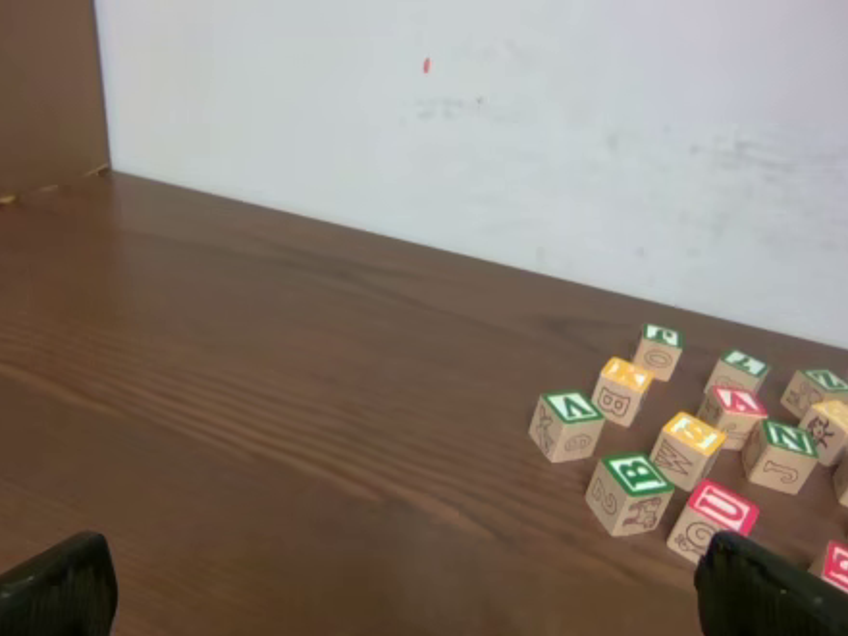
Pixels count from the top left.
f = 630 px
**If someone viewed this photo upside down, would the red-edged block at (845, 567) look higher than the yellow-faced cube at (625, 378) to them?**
yes

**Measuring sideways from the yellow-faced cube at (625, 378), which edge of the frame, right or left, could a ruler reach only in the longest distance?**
left

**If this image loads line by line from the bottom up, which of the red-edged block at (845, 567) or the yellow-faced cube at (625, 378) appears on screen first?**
the red-edged block

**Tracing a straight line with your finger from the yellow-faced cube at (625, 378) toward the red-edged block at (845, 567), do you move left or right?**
right

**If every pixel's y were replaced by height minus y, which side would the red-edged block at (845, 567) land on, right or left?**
right

